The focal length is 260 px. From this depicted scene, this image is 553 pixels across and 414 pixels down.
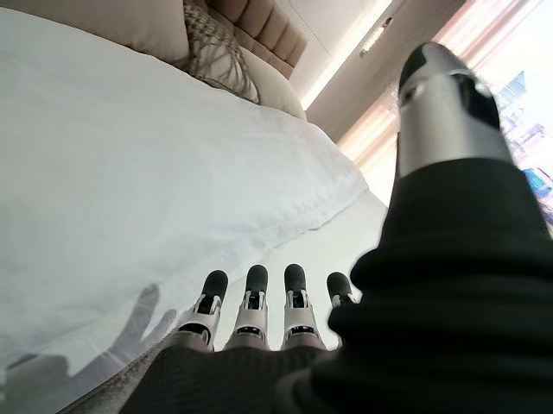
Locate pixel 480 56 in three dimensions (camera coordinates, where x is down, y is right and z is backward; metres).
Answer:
(-1.308, 1.786, -2.243)

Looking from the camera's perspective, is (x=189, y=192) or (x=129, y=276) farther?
(x=189, y=192)

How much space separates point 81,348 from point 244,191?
0.283 meters

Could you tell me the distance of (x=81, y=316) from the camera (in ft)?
0.697

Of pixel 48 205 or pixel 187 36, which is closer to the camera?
pixel 48 205

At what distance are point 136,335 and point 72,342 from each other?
4.3cm

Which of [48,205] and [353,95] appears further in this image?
[353,95]

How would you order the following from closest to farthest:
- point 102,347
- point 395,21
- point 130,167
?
point 102,347, point 130,167, point 395,21

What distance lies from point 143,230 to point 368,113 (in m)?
2.722

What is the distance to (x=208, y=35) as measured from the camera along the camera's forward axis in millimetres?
949

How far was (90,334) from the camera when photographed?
207 millimetres

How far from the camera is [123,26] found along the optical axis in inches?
27.80

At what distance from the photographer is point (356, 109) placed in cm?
253.0

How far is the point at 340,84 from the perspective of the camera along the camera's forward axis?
2.323m

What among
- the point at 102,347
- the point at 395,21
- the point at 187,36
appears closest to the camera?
the point at 102,347

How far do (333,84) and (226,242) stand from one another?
2.365 m

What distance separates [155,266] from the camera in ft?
0.874

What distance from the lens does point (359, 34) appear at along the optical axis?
82.78 inches

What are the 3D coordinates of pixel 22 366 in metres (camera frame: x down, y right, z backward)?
(0.107, -0.168, -0.181)

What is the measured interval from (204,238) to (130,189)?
10.2cm

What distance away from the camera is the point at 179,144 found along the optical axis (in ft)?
1.347

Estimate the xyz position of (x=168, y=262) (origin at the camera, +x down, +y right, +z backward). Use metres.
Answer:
(0.054, -0.105, -0.277)

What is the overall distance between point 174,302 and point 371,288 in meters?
0.233
